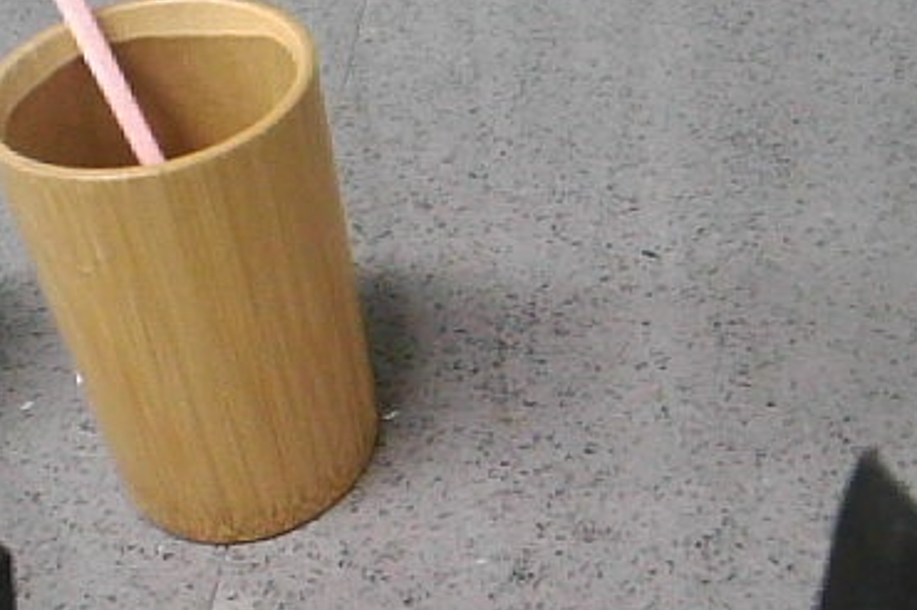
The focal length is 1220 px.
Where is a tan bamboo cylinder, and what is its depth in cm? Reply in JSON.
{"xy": [199, 276], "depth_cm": 28.2}
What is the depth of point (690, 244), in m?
0.417
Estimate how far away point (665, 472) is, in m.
0.347
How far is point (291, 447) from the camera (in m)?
0.327
